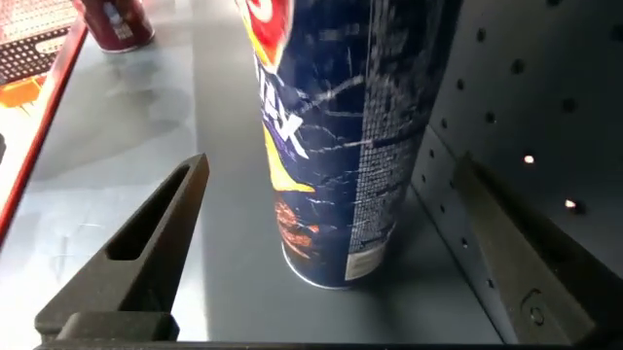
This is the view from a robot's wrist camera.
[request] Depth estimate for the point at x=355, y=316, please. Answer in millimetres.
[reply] About 190 millimetres from the camera.
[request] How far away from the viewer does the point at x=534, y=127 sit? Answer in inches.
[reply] 4.8 inches or so.
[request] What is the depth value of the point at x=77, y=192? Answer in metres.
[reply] The depth is 0.260 metres.
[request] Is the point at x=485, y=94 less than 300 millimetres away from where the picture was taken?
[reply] Yes.
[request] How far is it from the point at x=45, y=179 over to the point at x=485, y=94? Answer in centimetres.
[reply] I'd say 33.3 centimetres.
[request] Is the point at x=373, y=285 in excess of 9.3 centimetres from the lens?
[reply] Yes.
